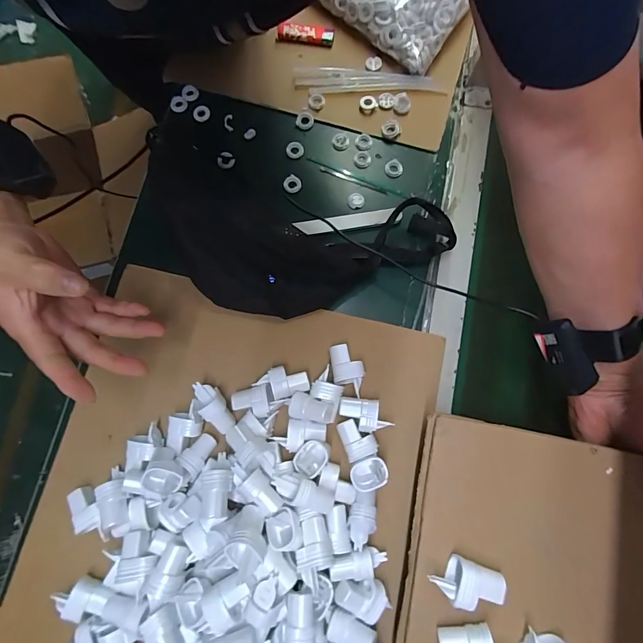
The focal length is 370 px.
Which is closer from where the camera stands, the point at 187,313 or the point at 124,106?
the point at 187,313

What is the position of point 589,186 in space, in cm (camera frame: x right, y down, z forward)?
(21.4, -10.8, 29.5)

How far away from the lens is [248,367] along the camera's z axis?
437mm

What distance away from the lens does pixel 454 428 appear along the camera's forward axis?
0.371m

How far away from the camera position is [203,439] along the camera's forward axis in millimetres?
411

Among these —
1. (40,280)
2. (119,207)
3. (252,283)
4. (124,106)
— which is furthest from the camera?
(124,106)

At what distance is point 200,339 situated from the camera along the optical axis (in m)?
0.446

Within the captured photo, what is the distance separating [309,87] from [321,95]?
0.070ft

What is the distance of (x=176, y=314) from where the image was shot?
457 millimetres

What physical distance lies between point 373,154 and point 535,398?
0.374 m

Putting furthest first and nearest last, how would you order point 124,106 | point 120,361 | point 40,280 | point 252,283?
point 124,106, point 252,283, point 120,361, point 40,280

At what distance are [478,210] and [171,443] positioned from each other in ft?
1.560

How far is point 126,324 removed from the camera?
0.348m

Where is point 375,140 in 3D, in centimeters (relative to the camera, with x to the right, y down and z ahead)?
(7.4, -24.8, 50.7)

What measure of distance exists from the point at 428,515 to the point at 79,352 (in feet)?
1.154

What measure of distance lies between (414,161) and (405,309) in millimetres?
209

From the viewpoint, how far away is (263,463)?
0.384m

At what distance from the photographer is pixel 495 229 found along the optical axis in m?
0.483

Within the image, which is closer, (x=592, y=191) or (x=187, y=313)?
(x=592, y=191)

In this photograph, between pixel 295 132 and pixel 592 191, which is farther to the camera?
pixel 295 132

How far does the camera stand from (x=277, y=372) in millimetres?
418

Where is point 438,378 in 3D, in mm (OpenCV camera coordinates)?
(141, 69, 443)

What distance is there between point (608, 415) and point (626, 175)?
228 mm
